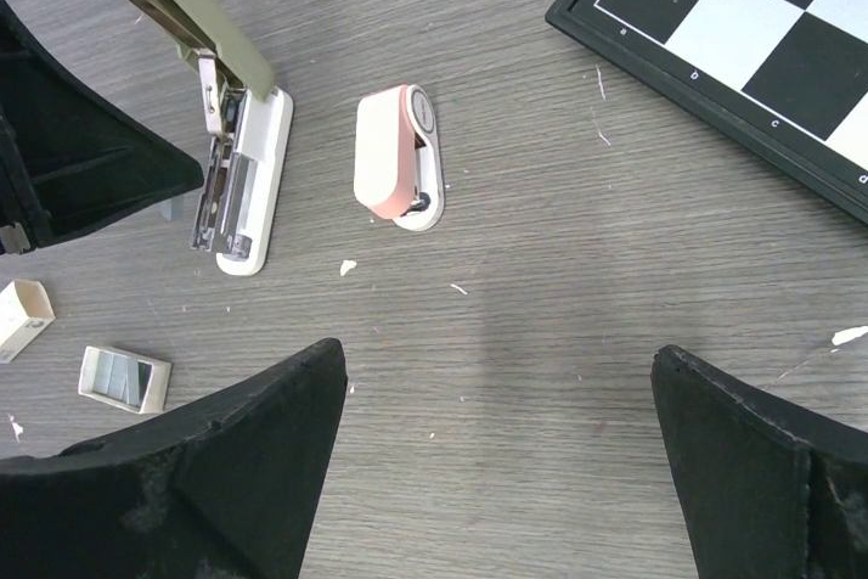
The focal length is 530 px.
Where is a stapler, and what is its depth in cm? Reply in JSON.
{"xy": [398, 162], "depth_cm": 22.3}
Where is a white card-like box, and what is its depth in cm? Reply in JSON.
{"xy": [26, 308], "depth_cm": 33.4}
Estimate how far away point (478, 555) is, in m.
0.236
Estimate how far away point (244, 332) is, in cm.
29.1
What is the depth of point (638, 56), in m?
0.209
